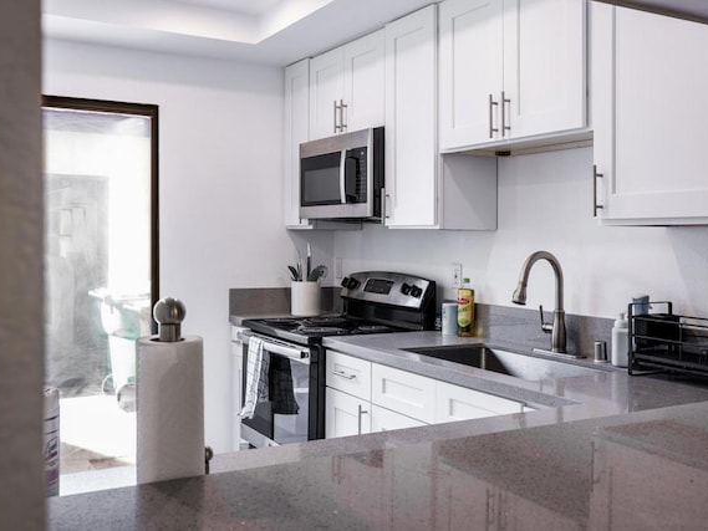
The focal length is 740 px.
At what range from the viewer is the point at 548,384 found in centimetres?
217

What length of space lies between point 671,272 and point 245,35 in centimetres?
241

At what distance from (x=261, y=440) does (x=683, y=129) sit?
2.44 meters

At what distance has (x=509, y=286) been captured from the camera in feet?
10.1

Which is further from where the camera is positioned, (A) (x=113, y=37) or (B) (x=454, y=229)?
(A) (x=113, y=37)

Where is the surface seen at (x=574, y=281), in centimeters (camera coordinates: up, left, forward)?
(-6, -83, 276)

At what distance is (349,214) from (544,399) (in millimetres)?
1674

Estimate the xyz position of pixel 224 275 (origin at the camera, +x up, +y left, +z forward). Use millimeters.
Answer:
(-56, 723, 4122)

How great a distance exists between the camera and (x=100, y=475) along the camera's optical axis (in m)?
3.78

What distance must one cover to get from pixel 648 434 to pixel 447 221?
212 centimetres

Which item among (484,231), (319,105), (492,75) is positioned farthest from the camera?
(319,105)

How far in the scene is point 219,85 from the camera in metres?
4.08

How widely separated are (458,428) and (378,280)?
236 cm

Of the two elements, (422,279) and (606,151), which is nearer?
(606,151)

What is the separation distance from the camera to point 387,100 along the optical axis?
3305 millimetres

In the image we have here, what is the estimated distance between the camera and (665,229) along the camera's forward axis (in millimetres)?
2373

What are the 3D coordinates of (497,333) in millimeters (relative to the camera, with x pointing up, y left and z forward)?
(-290, -607, 3108)

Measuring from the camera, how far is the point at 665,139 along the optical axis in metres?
1.97

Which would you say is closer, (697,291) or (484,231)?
(697,291)

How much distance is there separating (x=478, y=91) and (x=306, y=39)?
3.90 ft

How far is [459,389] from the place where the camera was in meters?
2.40

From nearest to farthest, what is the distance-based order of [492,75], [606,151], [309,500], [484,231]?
[309,500], [606,151], [492,75], [484,231]

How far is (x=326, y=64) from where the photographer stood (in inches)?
149
